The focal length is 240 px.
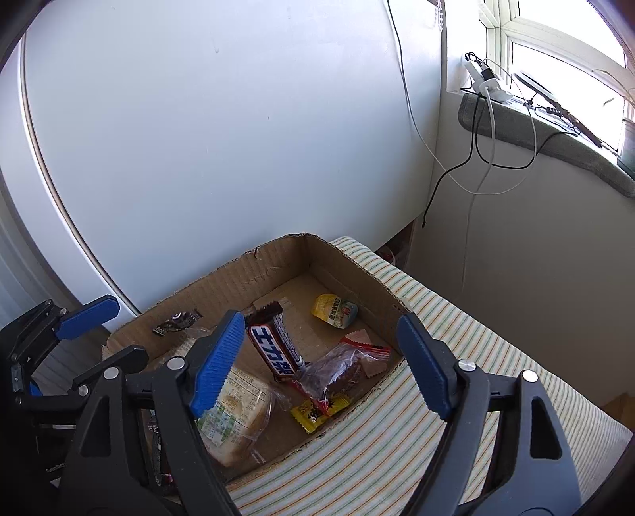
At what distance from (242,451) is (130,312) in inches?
6.92

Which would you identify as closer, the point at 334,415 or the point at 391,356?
the point at 334,415

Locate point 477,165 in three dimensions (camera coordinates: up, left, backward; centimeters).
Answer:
(17.2, -32.0, -39.6)

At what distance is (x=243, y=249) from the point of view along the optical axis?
272mm

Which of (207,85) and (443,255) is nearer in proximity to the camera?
(207,85)

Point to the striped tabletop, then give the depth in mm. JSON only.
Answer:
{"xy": [397, 449], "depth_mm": 144}

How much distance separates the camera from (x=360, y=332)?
0.743ft

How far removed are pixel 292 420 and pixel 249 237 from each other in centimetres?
19.6

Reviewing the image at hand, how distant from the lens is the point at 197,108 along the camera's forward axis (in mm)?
161

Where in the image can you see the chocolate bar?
(273, 345)

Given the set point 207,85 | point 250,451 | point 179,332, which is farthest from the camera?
point 179,332

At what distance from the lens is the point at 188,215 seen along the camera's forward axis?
20.6cm

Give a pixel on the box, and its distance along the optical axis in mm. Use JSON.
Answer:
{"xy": [277, 266], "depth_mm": 268}

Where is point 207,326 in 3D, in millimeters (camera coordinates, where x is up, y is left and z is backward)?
(-81, 120, -237)

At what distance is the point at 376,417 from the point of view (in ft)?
0.556

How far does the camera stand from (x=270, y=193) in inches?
10.29

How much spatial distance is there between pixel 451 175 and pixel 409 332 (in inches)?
18.74

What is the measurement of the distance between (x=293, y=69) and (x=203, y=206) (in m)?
0.164

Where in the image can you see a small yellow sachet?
(318, 411)

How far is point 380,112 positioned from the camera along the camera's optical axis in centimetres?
30.9

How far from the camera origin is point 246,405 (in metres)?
0.146
